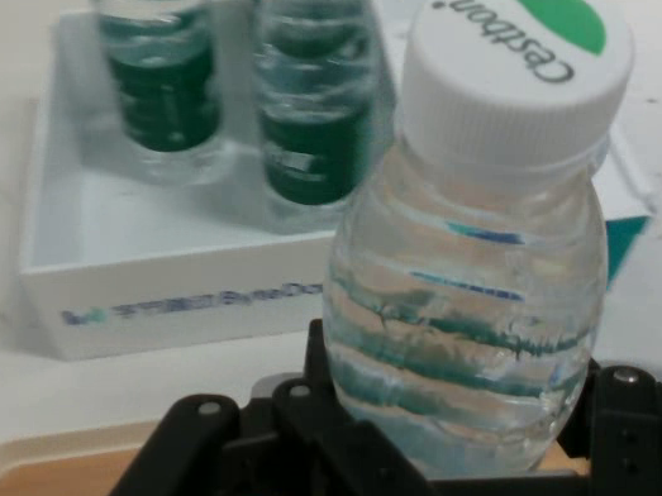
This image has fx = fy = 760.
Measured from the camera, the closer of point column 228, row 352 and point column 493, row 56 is point column 493, row 56.
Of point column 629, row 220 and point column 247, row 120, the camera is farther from point column 247, row 120.
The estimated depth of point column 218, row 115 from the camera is 45.4 centimeters.
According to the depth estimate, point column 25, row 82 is 55.0 centimeters from the camera.
